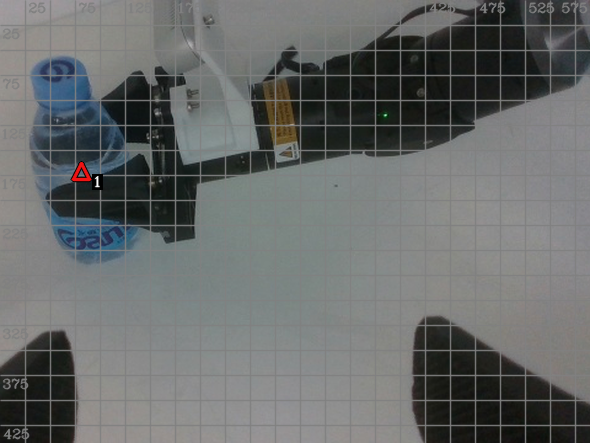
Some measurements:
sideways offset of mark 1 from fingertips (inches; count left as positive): 3.7
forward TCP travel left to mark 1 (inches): 9.0
